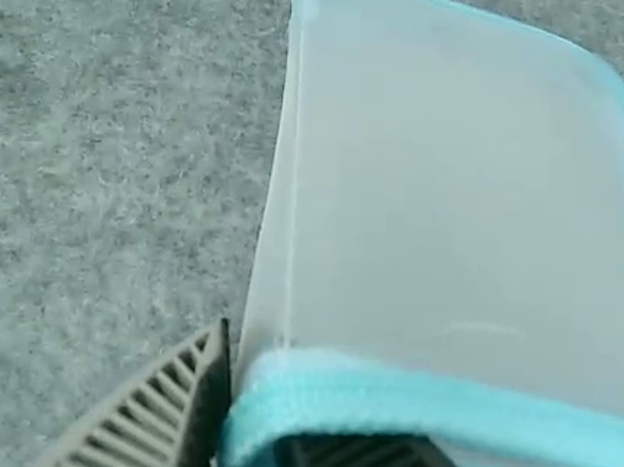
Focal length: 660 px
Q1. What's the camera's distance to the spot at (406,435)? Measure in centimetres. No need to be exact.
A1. 9 centimetres

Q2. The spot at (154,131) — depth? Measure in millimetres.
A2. 208 millimetres

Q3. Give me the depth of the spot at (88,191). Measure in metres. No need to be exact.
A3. 0.20 metres

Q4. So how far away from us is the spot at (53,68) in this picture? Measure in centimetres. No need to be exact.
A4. 21 centimetres

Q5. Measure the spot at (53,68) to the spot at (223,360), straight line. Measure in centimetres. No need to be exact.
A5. 13 centimetres

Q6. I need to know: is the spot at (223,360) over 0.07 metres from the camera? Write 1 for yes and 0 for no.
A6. 1

